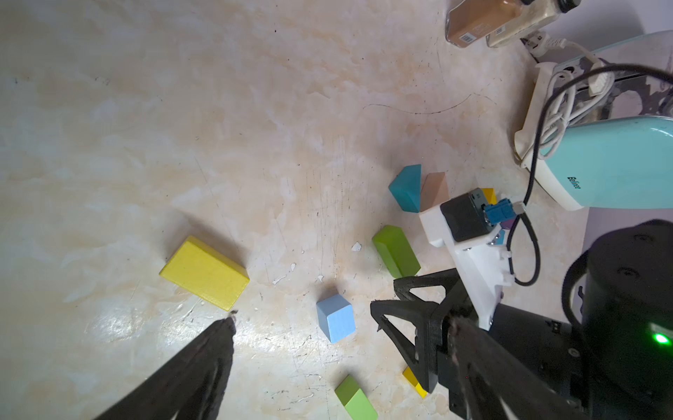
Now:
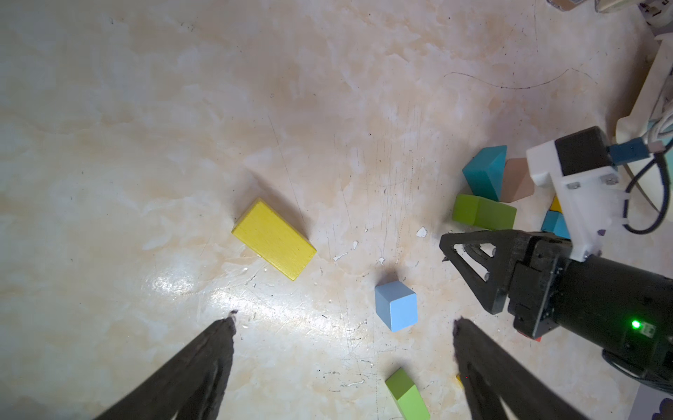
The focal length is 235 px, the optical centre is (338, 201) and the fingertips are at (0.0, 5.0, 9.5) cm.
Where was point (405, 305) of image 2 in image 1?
[342, 316]
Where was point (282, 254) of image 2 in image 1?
[214, 288]
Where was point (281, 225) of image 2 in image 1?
[210, 260]
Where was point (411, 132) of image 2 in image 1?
[338, 158]
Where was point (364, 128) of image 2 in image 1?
[292, 159]
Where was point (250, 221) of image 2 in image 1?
[178, 261]
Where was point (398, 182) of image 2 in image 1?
[329, 205]
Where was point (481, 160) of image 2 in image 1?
[403, 178]
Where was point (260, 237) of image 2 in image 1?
[190, 274]
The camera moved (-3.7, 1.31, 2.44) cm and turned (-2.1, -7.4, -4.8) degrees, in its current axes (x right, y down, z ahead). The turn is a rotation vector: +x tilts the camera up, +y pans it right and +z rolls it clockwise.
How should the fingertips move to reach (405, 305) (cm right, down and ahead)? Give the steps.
Match in image 1: (342, 316)
Lens distortion: small
Corrected for the turn = (342, 316) rotated by (2.1, 7.4, 4.8) degrees = (363, 308)
Shift in x = 363 - 405 = -42 px
Pixels from centre = 363 - 338 = 25 px
Depth = (focal length * move right - pixels from centre * move ahead) / shift = (235 * (-3.7) - 25 * 2.44) / (-42) = (-869.5 - 61) / (-42) = -930.5 / (-42) = 22.2 cm
Right of the camera ≈ 6.3 cm
Down from the camera ≈ 9.2 cm
From the fingertips = (right, down, depth) - fingertips = (6.3, 9.2, 22.2) - (0.0, 5.0, 9.5) = (6.3, 4.2, 12.7) cm
Between the fingers? no
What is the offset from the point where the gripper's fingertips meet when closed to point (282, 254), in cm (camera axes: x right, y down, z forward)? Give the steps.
Match in image 1: (214, 288)
Lens distortion: small
Corrected for the turn = (214, 288) rotated by (2.1, 7.4, 4.8) degrees = (246, 265)
Shift in x = 246 - 282 = -36 px
Pixels from centre = 246 - 338 = -92 px
Depth = (focal length * move right - pixels from centre * move ahead) / shift = (235 * (-3.7) - (-92) * 2.44) / (-36) = (-869.5 - (-224.48)) / (-36) = -645.02 / (-36) = 17.9 cm
Right of the camera ≈ -4.2 cm
Down from the camera ≈ 3.8 cm
From the fingertips = (right, down, depth) - fingertips = (-4.2, 3.8, 17.9) - (0.0, 5.0, 9.5) = (-4.2, -1.2, 8.4) cm
Between the fingers? no
